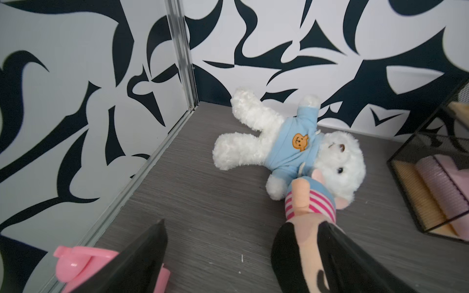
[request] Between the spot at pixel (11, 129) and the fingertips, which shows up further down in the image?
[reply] the fingertips
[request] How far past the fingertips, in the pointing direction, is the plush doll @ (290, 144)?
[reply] about 8.4 inches
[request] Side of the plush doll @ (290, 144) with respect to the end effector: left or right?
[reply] right
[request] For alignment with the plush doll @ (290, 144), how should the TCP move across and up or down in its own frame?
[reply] 3.9 inches right, 2.3 inches down
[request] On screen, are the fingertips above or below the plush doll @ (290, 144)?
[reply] below
